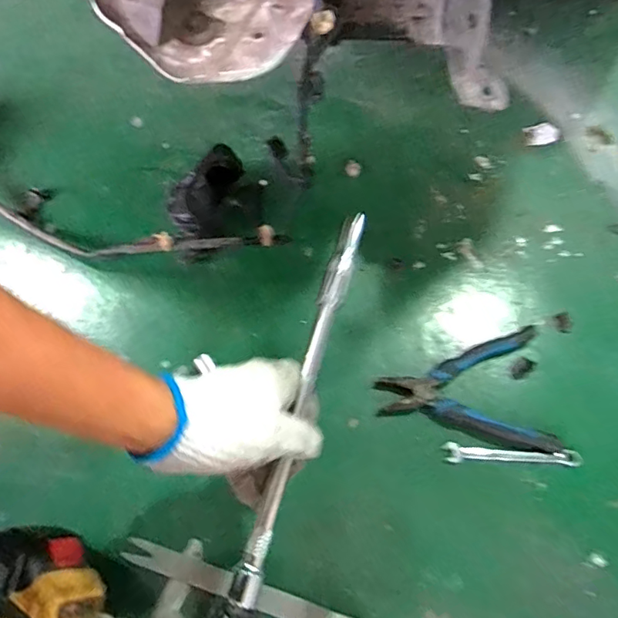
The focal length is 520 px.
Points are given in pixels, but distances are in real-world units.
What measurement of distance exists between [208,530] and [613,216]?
600mm

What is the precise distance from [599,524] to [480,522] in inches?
4.55

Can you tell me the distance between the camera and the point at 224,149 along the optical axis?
600 mm

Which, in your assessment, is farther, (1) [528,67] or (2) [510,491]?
(1) [528,67]

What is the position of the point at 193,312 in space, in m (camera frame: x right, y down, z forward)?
(-0.134, 0.004, 0.605)

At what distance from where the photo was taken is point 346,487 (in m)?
0.537

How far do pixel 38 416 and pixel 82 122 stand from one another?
1.789ft

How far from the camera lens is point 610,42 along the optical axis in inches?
30.12

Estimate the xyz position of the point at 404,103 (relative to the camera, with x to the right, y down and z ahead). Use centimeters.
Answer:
(13.2, -28.2, 71.6)

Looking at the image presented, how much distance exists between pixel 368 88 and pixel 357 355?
0.393 metres

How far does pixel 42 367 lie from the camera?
27.1 centimetres

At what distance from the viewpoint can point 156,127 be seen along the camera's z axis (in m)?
0.701

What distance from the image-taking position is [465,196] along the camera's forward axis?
0.664m

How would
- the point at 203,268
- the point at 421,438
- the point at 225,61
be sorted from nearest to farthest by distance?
the point at 225,61
the point at 421,438
the point at 203,268

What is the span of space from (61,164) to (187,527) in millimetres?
475

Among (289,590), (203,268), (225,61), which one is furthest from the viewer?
(203,268)

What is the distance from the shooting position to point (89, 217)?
64.6 cm

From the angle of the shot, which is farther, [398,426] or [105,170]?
[105,170]

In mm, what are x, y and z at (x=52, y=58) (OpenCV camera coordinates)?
(-363, -354, 739)

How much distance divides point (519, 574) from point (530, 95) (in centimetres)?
60.8

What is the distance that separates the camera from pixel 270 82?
2.348 feet

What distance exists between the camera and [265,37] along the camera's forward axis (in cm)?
41.2

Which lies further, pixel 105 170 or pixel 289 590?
pixel 105 170
